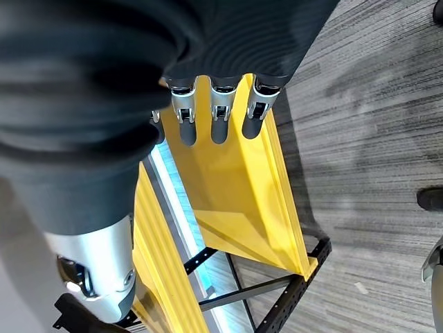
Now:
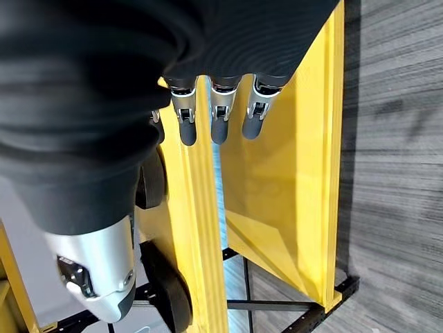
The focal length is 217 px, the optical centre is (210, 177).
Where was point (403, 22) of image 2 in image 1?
out of view
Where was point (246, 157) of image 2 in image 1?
[197, 152]
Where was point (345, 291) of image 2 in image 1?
[320, 255]
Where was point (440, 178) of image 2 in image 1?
[370, 125]
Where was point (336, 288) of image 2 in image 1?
[310, 254]
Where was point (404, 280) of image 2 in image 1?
[367, 229]
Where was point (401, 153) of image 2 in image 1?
[330, 112]
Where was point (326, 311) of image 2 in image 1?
[306, 279]
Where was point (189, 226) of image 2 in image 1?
hidden
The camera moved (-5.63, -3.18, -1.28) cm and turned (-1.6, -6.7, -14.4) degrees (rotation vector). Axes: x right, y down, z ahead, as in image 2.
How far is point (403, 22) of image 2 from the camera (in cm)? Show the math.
In image 1: out of view, so can't triangulate
Depth by eye ≈ 45.9 cm
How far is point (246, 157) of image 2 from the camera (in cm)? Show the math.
In image 1: (197, 152)
Lens distortion: small
Without the rotation = (197, 152) rotated by (1.6, 6.7, 14.4) degrees = (230, 147)
Shift in x = 230 − 246 = -16 px
Pixels from centre = 230 − 210 = 20 px
Depth = (focal length × move right − pixels from centre × move ahead) ÷ shift = (217 × (-5.63) − 20 × (-1.28)) ÷ (-16) = (-1221.71 − (-25.6)) ÷ (-16) = -1196.11 ÷ (-16) = 74.8 cm
